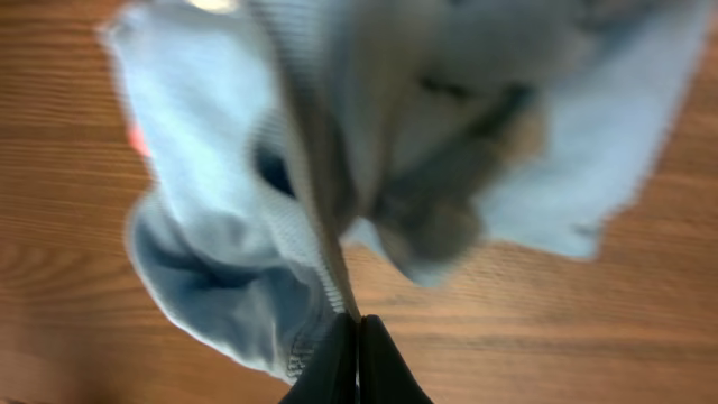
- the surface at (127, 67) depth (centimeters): 17
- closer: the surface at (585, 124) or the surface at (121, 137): surface at (585, 124)
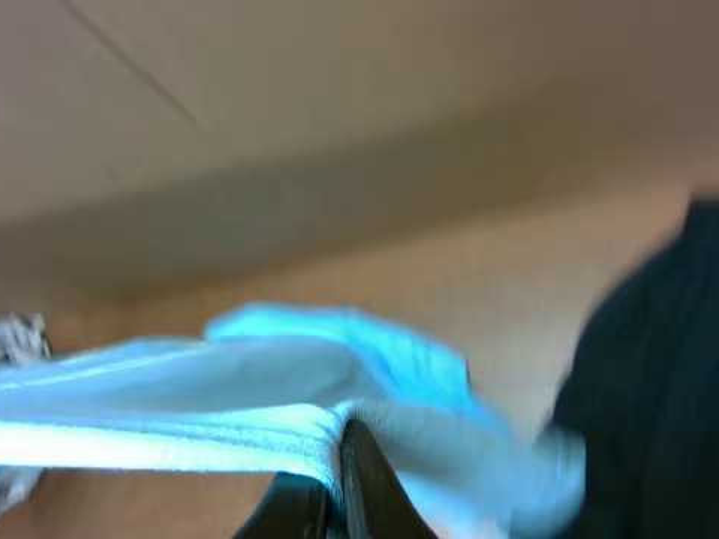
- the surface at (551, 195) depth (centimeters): 49
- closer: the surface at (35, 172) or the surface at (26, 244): surface at (35, 172)
